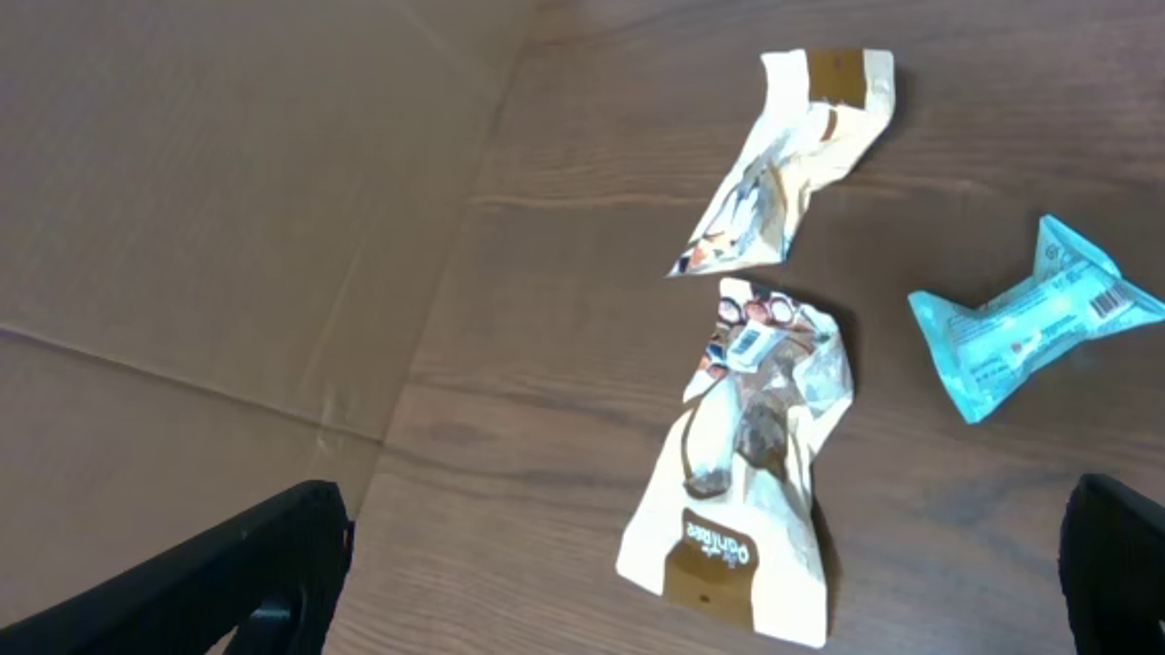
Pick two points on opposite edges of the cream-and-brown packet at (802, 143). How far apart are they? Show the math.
True span ~ 17.7 cm
Endpoints: (751, 264), (842, 50)
Apparent span = sqrt((842 - 751)**2 + (264 - 50)**2) = 233 px
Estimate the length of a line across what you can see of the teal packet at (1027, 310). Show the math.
True span ~ 11.3 cm
Endpoints: (935, 361), (1114, 262)
Apparent span = sqrt((1114 - 935)**2 + (361 - 262)**2) = 205 px
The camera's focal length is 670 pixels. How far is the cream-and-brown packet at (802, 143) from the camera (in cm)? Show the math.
Distance = focal length * true span / apparent span = 670 * 17.7 / 233 = 50.9 cm
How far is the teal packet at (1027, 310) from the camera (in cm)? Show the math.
Distance = focal length * true span / apparent span = 670 * 11.3 / 205 = 36.9 cm
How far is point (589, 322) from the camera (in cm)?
57.5
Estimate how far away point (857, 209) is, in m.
0.505
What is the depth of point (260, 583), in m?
0.079
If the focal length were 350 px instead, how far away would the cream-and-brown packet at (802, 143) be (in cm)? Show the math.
Distance = focal length * true span / apparent span = 350 * 17.7 / 233 = 26.6 cm
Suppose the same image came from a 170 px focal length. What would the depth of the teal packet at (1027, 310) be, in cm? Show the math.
Distance = focal length * true span / apparent span = 170 * 11.3 / 205 = 9.4 cm
